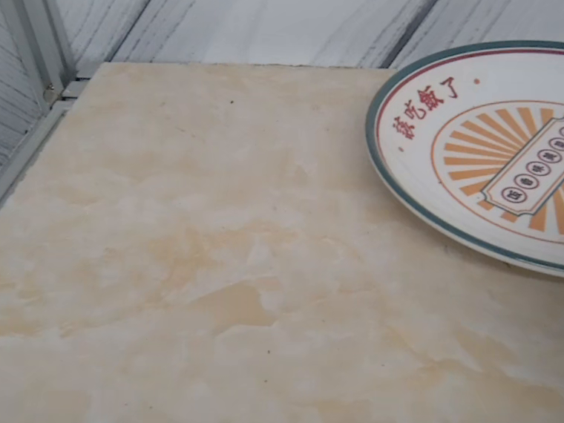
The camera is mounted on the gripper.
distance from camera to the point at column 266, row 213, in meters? 0.273 m.
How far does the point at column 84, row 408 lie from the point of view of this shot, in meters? 0.185 m.
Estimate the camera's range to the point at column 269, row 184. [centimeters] 29.2 cm.
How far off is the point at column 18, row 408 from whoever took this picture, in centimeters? 18.4 cm.
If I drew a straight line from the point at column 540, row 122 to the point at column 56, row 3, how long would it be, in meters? 0.343 m.
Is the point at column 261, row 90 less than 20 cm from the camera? No.
